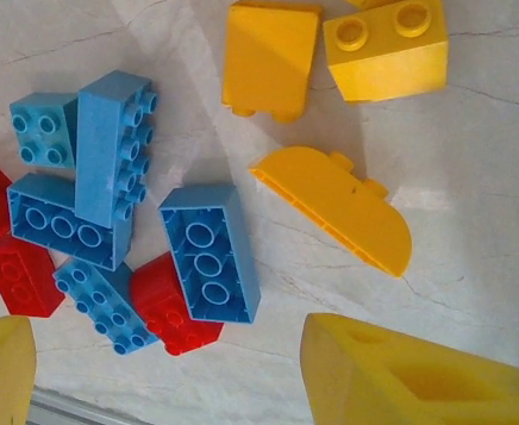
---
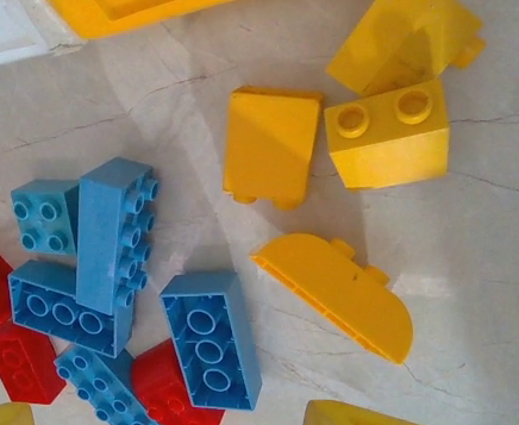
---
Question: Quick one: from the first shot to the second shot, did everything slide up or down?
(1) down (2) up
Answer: 1

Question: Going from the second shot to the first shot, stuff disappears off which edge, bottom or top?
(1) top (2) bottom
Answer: 1

